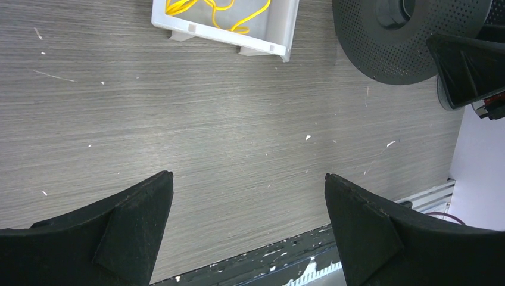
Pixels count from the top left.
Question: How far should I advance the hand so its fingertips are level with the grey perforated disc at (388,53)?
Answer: Estimated 22.8 centimetres.

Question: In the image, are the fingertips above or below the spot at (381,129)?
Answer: In the image, the fingertips are below the spot at (381,129).

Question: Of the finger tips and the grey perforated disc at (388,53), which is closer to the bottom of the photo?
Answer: The finger tips are nearer the bottom of the photo than the grey perforated disc at (388,53).

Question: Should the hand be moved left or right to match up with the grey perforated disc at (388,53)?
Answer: Right, no doubt.

